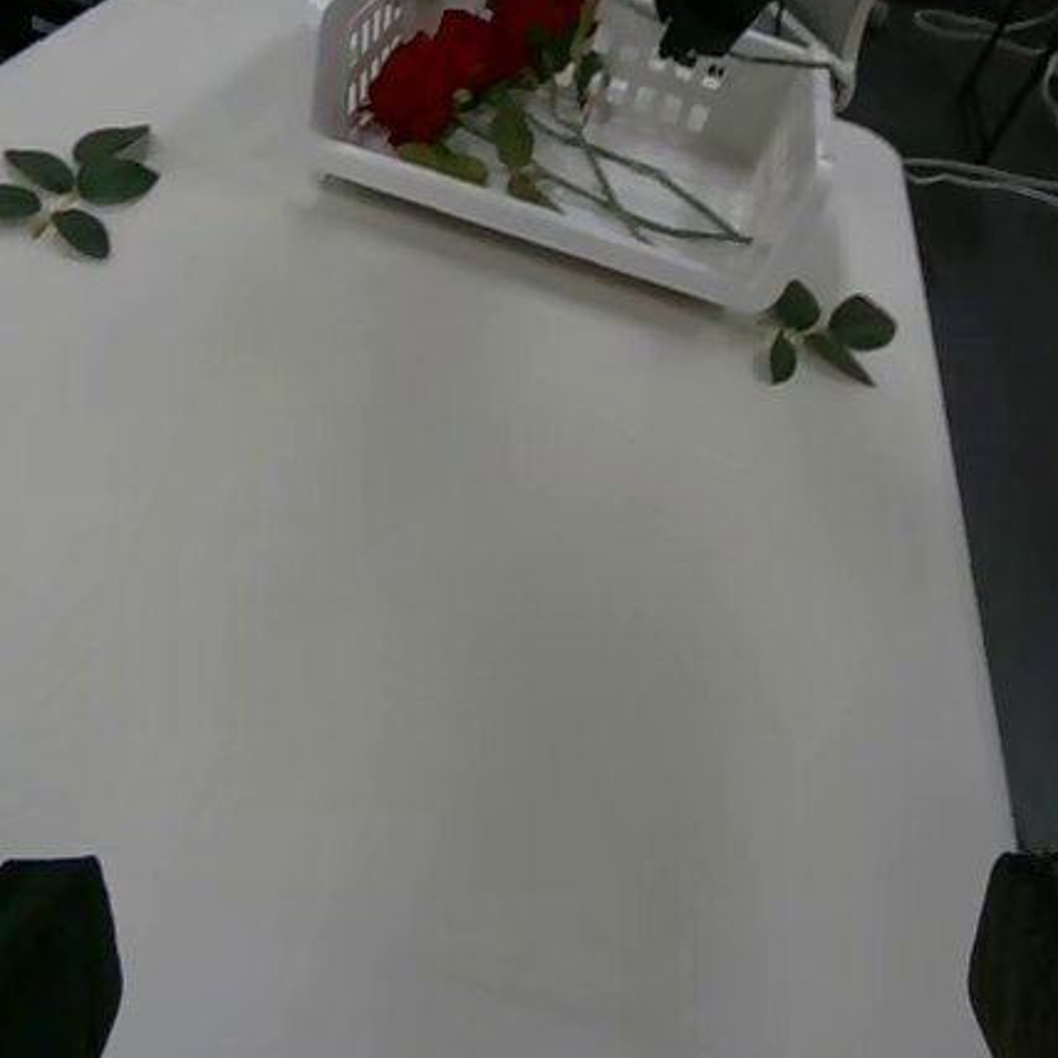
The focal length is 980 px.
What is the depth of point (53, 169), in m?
0.625
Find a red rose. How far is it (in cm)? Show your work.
Pixel: (543, 21)
Opposite edges: (493, 10), (576, 26)
Apparent size = sqrt((576 - 493)**2 + (26 - 10)**2) = 85 px
Real size ~ 6.9 cm
Depth = focal length * real size / apparent size = 980 * 6.9 / 85 = 79.6 cm
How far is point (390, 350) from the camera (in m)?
0.589
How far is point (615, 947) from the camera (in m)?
0.377
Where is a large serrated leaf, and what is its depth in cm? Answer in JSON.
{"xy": [45, 169], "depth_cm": 62.4}
